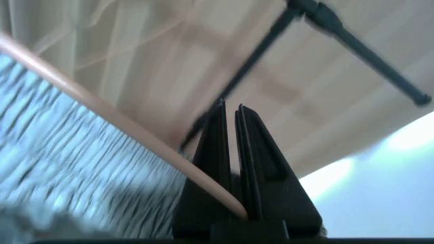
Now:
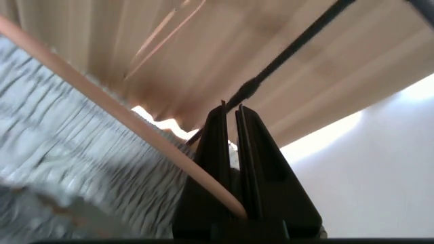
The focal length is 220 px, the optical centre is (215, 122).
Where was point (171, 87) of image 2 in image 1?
[152, 123]
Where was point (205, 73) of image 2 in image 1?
[185, 110]
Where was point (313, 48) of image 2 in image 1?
[291, 90]
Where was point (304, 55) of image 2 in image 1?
[283, 97]
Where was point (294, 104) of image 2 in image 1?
[280, 148]
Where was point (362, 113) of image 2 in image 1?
[350, 160]
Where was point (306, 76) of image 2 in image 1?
[289, 118]
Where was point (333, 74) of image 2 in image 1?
[315, 118]
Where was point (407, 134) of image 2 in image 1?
[397, 185]
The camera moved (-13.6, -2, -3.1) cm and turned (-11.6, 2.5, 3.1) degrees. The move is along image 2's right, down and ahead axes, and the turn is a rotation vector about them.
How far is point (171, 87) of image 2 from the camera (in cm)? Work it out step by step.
In image 1: (152, 123)
Lens distortion: small
Without the rotation = (152, 123) rotated by (11.6, -2.5, -3.1) degrees = (139, 81)
Shift in x = 139 − 171 = -32 px
Pixels from centre = 139 − 215 = -76 px
Depth = (focal length × move right − pixels from centre × move ahead) ÷ shift = (220 × (-13.6) − (-76) × (-3.1)) ÷ (-32) = (-2992 − 235.6) ÷ (-32) = -3227.6 ÷ (-32) = 100.9 cm
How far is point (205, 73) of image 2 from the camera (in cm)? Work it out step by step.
In image 1: (185, 110)
Lens distortion: small
Without the rotation = (185, 110) rotated by (11.6, -2.5, -3.1) degrees = (172, 66)
Shift in x = 172 − 205 = -33 px
Pixels from centre = 172 − 215 = -43 px
Depth = (focal length × move right − pixels from centre × move ahead) ÷ shift = (220 × (-13.6) − (-43) × (-3.1)) ÷ (-33) = (-2992 − 133.3) ÷ (-33) = -3125.3 ÷ (-33) = 94.7 cm
